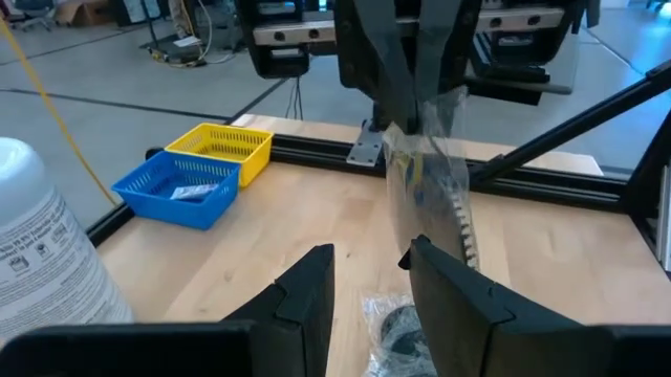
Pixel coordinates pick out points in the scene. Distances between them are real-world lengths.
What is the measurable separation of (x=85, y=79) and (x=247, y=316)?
490.0 centimetres

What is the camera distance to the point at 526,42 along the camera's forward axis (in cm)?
19.7

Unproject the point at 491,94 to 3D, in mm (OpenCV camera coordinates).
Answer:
(399, -254, 880)

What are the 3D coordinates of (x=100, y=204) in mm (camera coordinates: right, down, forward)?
(-1376, 73, 1944)

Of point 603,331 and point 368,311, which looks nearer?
point 603,331

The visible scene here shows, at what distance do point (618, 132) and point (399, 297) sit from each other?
286.6cm

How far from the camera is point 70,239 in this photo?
27.6cm

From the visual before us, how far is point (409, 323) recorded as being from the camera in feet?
1.10

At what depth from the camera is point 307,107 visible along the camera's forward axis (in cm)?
295.8

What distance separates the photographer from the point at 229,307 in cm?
38.9

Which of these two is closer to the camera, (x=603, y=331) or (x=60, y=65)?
(x=603, y=331)

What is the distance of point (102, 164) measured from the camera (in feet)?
7.61

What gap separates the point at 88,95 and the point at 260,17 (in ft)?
13.60

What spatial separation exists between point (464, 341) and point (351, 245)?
40.2cm

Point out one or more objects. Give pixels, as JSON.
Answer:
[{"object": "clear-wrapped packet", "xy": [430, 199]}]

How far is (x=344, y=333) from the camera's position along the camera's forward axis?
361 mm

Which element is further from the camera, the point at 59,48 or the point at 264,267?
the point at 59,48

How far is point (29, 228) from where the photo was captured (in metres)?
0.24
